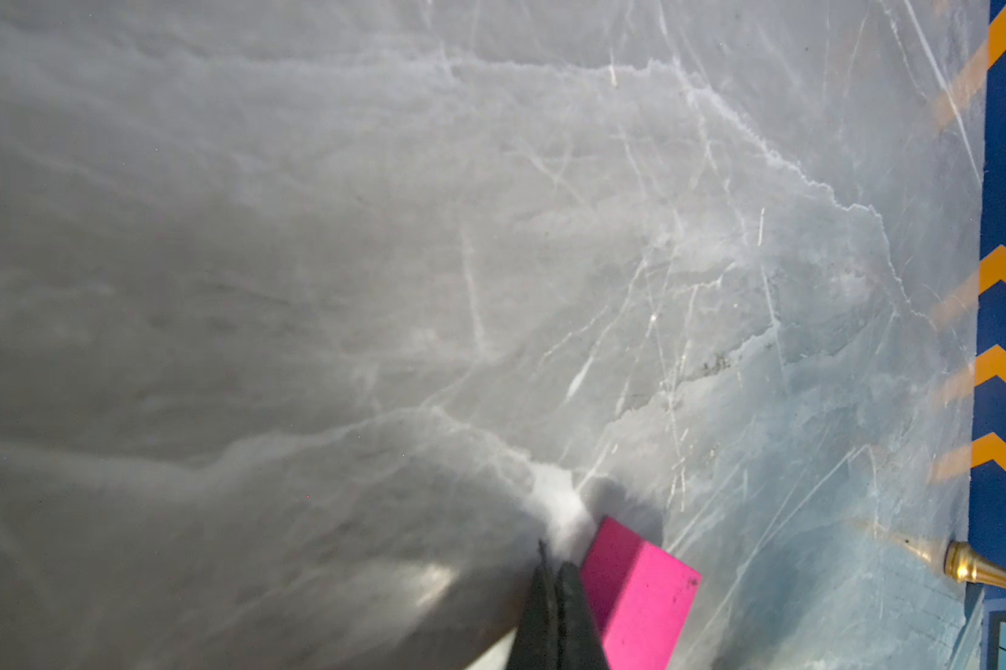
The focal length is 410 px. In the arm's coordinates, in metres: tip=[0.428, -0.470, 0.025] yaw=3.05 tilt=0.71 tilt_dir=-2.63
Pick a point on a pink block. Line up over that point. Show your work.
Pink block: pixel (638, 602)
Where the gripper would land: (547, 574)
Error right in the picture ≈ 0.019 m
Error up in the picture ≈ -0.006 m
Picture right, in the arm's axes = (cos(yaw), sin(yaw)) = (cos(3.05), sin(3.05)) = (-0.996, 0.091)
Picture up, in the arm's axes = (-sin(yaw), cos(yaw)) = (-0.091, -0.996)
Move = error right × picture right + error up × picture up = 0.019 × (-0.996, 0.091) + (-0.006) × (-0.091, -0.996) = (-0.018, 0.008) m
New position = tip + move = (0.428, -0.470) + (-0.018, 0.008) = (0.410, -0.462) m
Length of the move = √((-0.018)² + 0.008²) = 0.01970 m
Lined up to begin with (within 0.02 m)? 0.01970 < 0.02, so yes
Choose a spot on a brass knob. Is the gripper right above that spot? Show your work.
Brass knob: pixel (971, 568)
Where the gripper would land: (547, 574)
Error right in the picture ≈ 0.384 m
Error up in the picture ≈ -0.126 m
Picture right, in the arm's axes = (cos(yaw), sin(yaw)) = (cos(3.05), sin(3.05)) = (-0.996, 0.091)
Picture up, in the arm's axes = (-sin(yaw), cos(yaw)) = (-0.091, -0.996)
Move = error right × picture right + error up × picture up = 0.384 × (-0.996, 0.091) + (-0.126) × (-0.091, -0.996) = (-0.371, 0.160) m
New position = tip + move = (0.428, -0.470) + (-0.371, 0.160) = (0.057, -0.310) m
Length of the move = √((-0.371)² + 0.160²) = 0.404 m
Lined up (within 0.02 m)? 0.404 ≥ 0.02, so no
